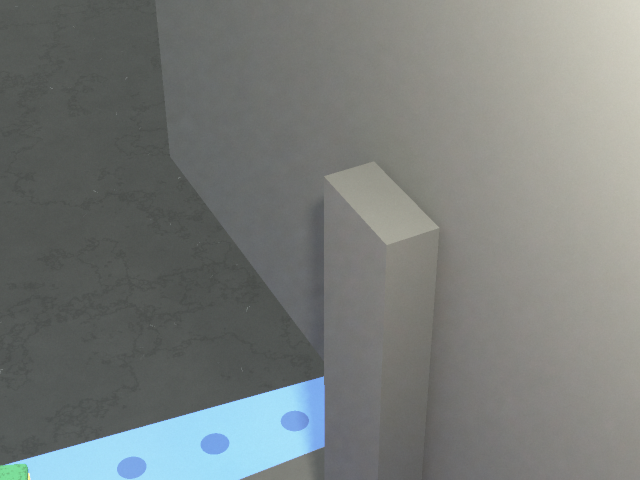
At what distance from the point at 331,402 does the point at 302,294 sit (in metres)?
0.089

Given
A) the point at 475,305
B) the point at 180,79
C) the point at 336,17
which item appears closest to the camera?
the point at 475,305

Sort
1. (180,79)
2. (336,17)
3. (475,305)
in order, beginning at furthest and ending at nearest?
(180,79), (336,17), (475,305)

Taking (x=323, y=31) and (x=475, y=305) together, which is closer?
(x=475, y=305)

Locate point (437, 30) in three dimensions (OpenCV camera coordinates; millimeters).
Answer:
(44, -79, 457)

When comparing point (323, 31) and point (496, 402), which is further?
point (323, 31)

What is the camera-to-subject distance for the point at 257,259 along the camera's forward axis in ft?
2.393

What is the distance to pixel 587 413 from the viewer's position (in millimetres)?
439

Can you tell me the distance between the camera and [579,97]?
0.388 meters

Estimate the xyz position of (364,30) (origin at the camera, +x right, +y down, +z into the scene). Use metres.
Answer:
(0.019, -0.088, 0.512)

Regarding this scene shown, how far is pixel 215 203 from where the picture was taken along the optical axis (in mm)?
774

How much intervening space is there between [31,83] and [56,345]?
80.3 cm

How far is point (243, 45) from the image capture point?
2.122ft

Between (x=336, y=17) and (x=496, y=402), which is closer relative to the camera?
(x=496, y=402)

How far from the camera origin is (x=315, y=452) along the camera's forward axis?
2.498 feet

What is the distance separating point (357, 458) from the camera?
593 millimetres

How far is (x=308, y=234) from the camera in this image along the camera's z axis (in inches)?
25.21

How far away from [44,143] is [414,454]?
1819mm

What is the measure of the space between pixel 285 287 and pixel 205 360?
1.137 m

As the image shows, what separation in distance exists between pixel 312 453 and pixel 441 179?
1.049 ft

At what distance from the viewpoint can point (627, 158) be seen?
374 mm

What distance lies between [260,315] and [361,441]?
131.9cm

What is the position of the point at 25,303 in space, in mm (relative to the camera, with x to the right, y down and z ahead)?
(-466, 100, 1920)
